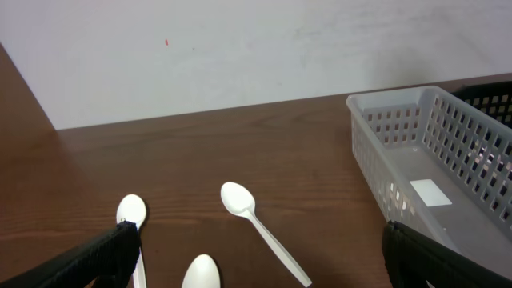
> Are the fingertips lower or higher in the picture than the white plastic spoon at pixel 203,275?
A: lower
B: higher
B: higher
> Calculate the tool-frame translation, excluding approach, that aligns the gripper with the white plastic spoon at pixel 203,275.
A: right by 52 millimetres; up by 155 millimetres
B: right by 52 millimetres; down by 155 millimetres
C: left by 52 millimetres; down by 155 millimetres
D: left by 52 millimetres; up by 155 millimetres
C: left by 52 millimetres; down by 155 millimetres
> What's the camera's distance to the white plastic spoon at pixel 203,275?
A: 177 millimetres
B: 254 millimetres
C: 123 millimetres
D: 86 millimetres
B: 254 millimetres
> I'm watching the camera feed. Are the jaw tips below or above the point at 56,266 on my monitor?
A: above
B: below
A: above
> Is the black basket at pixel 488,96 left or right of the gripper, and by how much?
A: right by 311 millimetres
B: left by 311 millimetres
A: right by 311 millimetres
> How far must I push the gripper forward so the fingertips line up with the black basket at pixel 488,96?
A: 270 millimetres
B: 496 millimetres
A: 270 millimetres
